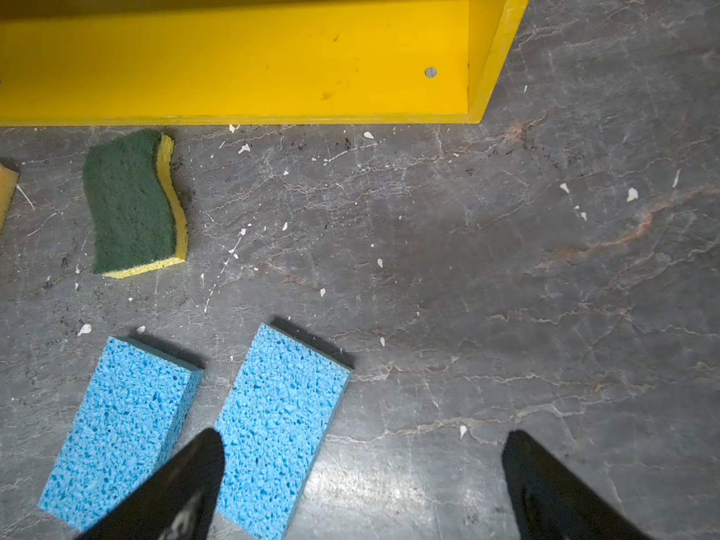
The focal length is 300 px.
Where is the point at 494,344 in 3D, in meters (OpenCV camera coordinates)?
(0.099, 0.050, 0.218)

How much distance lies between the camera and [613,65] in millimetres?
241

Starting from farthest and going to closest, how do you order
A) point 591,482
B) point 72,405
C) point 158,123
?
1. point 158,123
2. point 72,405
3. point 591,482

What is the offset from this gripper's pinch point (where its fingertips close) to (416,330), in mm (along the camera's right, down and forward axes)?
(39, -9, 131)

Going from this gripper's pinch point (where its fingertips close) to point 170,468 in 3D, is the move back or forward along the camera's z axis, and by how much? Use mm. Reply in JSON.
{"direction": "back", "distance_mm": 18}

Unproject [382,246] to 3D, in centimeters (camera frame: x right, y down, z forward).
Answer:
(1.8, -1.8, 24.0)

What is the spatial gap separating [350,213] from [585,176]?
185 mm

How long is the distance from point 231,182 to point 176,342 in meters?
0.13

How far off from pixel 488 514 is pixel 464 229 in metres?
0.19

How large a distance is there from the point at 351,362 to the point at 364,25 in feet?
0.88

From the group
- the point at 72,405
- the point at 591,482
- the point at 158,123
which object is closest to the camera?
the point at 591,482

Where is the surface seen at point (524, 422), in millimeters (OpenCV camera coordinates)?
(115, 99, 207)

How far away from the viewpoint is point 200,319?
250mm

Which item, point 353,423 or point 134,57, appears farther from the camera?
point 134,57

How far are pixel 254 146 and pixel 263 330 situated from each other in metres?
0.15

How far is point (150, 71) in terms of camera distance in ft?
0.94

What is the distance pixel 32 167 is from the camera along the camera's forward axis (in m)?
0.30

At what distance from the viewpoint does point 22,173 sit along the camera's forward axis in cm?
30.0

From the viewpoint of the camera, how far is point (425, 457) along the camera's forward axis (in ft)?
0.69

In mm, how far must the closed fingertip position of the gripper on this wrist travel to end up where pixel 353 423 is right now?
138

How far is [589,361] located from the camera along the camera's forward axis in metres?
0.21

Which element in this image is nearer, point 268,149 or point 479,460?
point 479,460

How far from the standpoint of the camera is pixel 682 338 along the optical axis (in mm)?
202

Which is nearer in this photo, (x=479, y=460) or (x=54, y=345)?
(x=479, y=460)

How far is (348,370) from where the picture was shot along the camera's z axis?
0.706 feet

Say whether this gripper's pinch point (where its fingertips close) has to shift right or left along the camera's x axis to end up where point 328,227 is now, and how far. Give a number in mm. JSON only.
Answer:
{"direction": "left", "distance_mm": 29}

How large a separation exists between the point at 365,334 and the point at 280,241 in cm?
9.9
